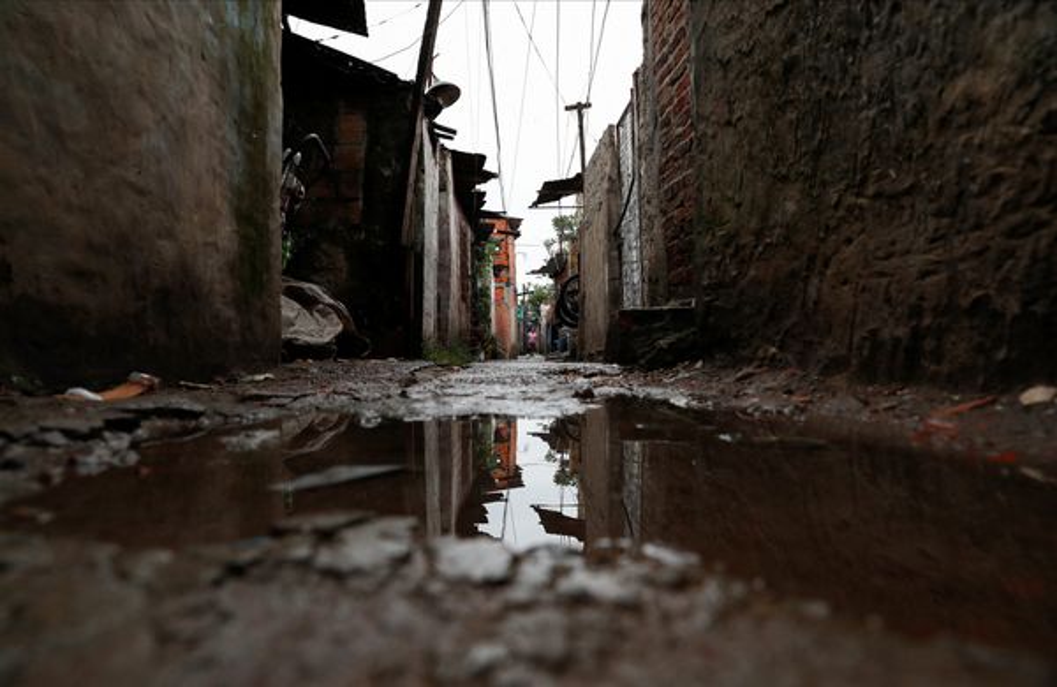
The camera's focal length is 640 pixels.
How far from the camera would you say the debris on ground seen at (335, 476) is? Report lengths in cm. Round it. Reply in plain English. From the viewpoint of this photo, the debris on ground seen at (335, 476) is 53 cm away.
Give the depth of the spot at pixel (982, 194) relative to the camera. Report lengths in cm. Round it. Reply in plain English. In this image, the depth of the spot at pixel (982, 194) is roughly 72 cm.
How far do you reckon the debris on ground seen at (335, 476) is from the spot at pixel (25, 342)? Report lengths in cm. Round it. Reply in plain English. The vector from the debris on ground seen at (335, 476) to the spot at pixel (25, 342) has a length of 51 cm.
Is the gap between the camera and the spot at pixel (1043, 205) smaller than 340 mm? No.
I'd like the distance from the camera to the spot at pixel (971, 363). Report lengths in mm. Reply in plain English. From the lens, the spot at pixel (971, 363) is about 737 mm away.
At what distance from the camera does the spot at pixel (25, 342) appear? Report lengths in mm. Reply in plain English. The distance between the lens and the spot at pixel (25, 342) is 761 mm.
